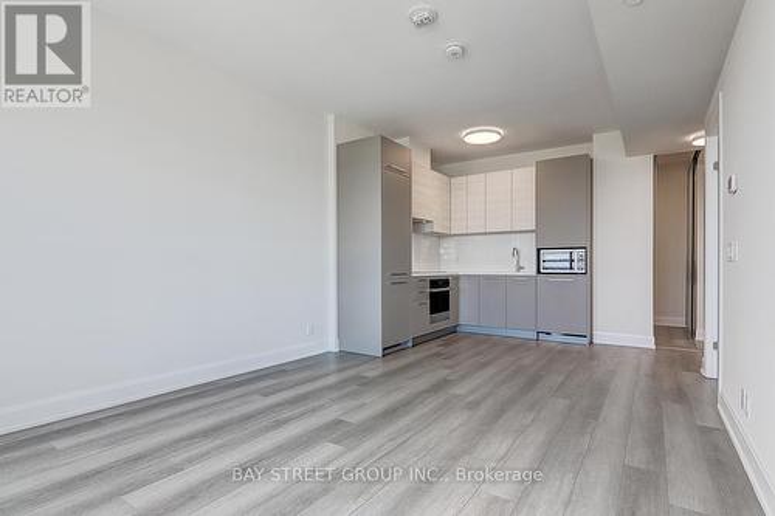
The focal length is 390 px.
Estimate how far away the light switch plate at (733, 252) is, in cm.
239.2
